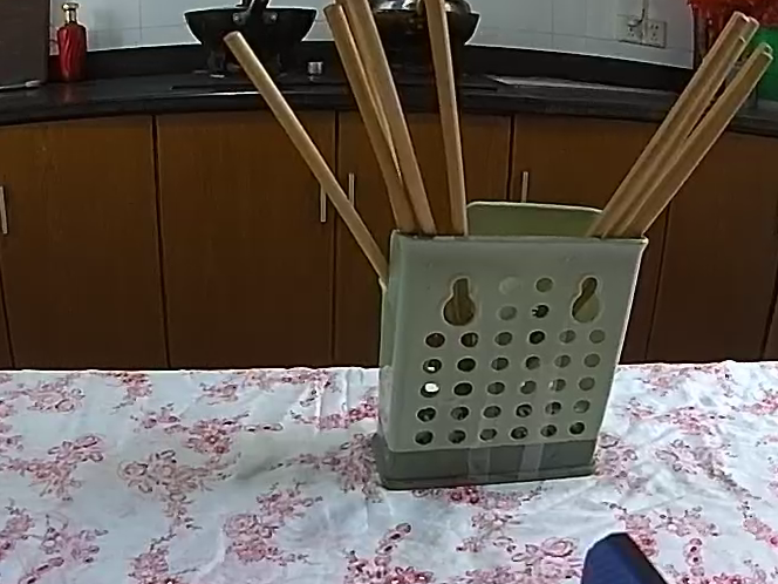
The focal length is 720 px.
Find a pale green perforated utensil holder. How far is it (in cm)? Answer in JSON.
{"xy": [504, 325], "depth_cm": 33.7}
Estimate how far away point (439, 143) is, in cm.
140.5
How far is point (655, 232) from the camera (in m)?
1.48
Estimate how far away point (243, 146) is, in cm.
140.7
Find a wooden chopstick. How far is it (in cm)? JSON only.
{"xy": [289, 123], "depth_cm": 28.3}
